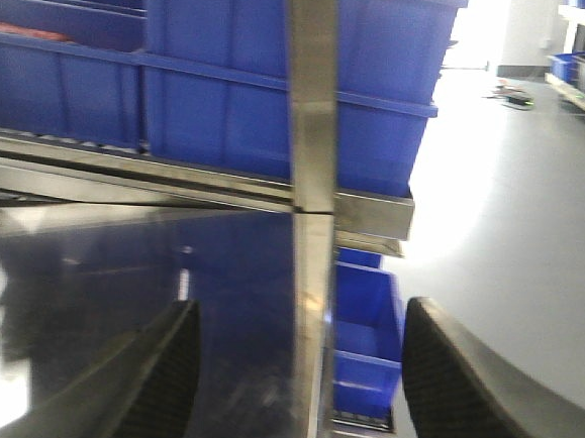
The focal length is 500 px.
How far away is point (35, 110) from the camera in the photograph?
0.877 m

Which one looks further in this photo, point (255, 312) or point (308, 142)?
point (308, 142)

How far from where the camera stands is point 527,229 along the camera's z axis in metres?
2.284

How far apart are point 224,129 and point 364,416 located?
748 millimetres

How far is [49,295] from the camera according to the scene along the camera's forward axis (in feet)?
1.889

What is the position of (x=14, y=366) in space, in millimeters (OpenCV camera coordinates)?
(-261, 139, 480)

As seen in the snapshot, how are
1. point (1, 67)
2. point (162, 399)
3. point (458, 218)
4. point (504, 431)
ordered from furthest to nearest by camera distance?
point (458, 218), point (1, 67), point (162, 399), point (504, 431)

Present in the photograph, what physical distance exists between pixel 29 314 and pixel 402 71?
1.911 ft

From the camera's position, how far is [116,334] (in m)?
0.519

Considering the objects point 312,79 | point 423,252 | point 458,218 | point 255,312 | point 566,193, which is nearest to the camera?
point 255,312

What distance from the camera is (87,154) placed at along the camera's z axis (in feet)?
2.638

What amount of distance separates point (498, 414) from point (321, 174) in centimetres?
66.3

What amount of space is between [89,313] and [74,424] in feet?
1.705

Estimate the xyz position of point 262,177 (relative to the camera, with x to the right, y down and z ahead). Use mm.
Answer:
(-49, -68, 808)

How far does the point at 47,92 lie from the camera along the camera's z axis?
855 millimetres

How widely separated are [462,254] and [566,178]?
1079 millimetres

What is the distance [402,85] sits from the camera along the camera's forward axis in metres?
0.748

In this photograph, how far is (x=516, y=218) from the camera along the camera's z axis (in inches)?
93.30

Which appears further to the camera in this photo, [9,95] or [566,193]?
[566,193]

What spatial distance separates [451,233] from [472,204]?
33.8cm

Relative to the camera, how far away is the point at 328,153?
71.1cm

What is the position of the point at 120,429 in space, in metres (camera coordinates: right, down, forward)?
(-0.024, 0.029, 0.071)

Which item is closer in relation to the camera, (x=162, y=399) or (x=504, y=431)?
(x=504, y=431)
